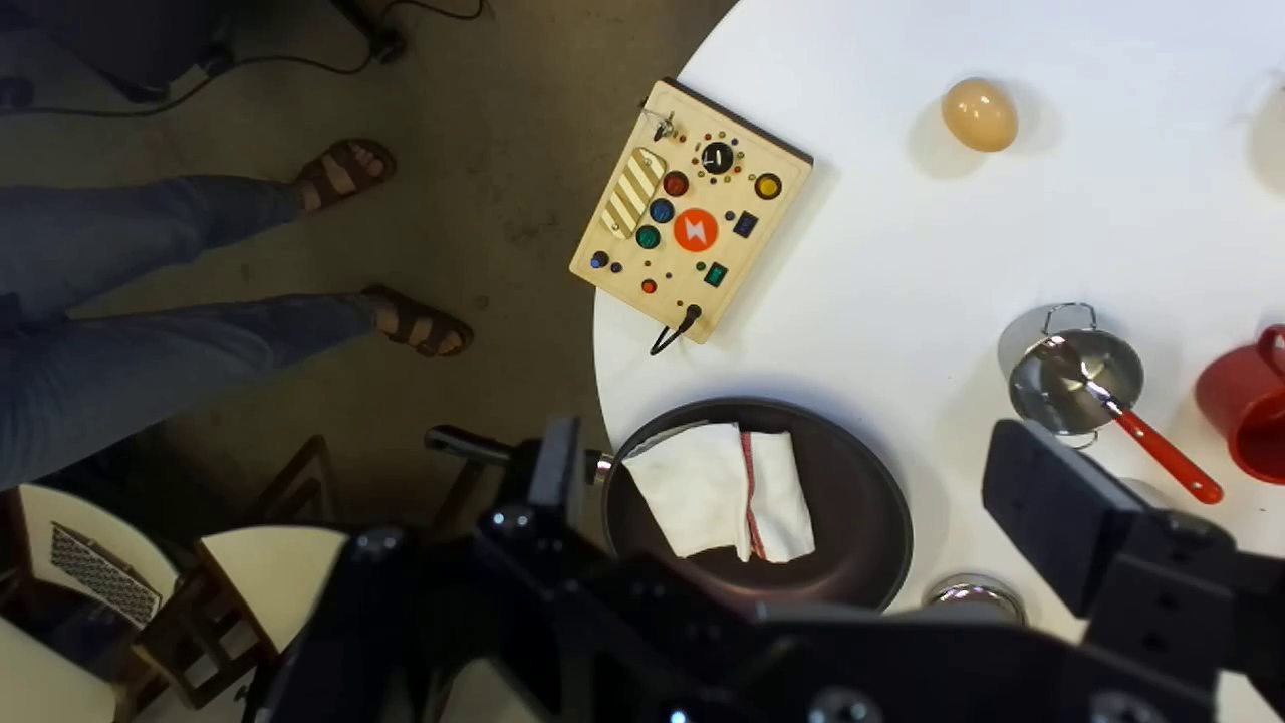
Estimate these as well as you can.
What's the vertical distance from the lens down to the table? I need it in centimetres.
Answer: 66.7
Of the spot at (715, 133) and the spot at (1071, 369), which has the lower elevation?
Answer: spot at (715, 133)
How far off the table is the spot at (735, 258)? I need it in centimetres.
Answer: 1.8
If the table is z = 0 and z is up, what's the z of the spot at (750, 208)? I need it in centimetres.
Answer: 1.9
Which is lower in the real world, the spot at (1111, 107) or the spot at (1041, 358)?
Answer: spot at (1111, 107)
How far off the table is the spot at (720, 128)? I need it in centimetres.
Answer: 1.8
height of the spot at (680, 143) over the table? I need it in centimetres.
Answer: 1.9
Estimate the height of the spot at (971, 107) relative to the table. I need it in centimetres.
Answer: 3.4
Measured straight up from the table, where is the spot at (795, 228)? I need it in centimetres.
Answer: 0.0
